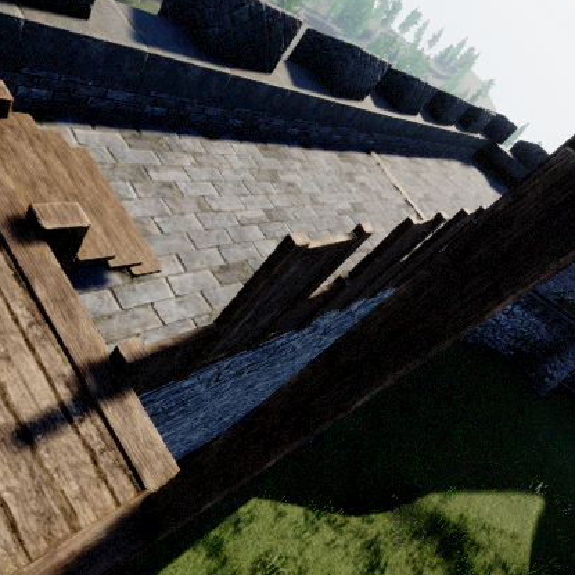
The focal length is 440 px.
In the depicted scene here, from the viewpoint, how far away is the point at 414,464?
15468 mm

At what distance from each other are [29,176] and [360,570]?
1278 centimetres

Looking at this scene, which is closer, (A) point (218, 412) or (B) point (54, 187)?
(B) point (54, 187)

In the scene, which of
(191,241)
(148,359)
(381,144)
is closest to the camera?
(148,359)

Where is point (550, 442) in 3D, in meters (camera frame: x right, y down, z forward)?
(12.62, 7.42, 19.53)

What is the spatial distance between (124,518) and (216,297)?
2840 mm

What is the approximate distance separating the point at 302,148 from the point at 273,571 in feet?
33.6

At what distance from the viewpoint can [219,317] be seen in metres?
4.00

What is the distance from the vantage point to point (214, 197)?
6.47 m

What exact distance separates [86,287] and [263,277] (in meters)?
1.97

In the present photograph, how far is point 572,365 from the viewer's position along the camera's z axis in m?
20.8

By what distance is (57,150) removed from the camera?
5.02 meters

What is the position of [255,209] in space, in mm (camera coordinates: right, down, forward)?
(-432, -1175, 6873)

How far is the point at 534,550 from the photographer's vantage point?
1428cm

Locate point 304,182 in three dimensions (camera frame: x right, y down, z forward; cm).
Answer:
(36, -194, 826)

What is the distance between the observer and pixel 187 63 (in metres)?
6.12

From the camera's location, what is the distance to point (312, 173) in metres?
8.65

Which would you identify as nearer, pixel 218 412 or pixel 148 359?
pixel 148 359

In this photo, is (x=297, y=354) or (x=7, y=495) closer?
(x=7, y=495)

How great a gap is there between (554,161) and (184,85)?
6213 millimetres

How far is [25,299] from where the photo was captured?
3411 millimetres

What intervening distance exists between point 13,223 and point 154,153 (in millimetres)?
2963

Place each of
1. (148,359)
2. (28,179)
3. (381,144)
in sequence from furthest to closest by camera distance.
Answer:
1. (381,144)
2. (28,179)
3. (148,359)
